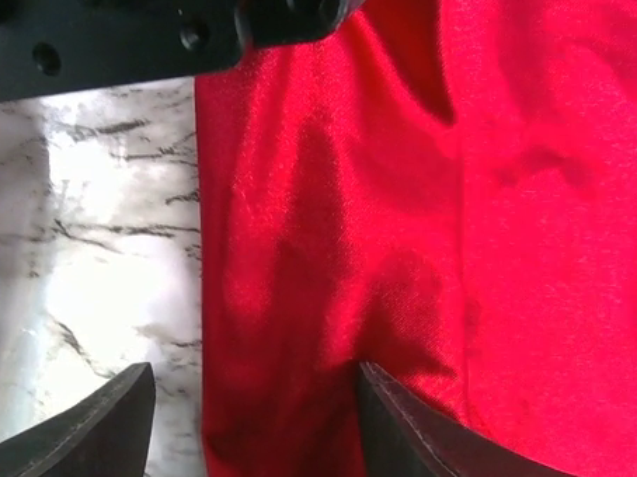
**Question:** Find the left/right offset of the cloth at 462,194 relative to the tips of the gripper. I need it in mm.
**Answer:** It's 58 mm right.

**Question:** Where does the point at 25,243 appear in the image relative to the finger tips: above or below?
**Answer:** The point at 25,243 appears above the finger tips in the image.

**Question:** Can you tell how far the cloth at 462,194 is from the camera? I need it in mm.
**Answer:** Somewhere near 155 mm.

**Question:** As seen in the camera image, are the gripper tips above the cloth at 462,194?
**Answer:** No.

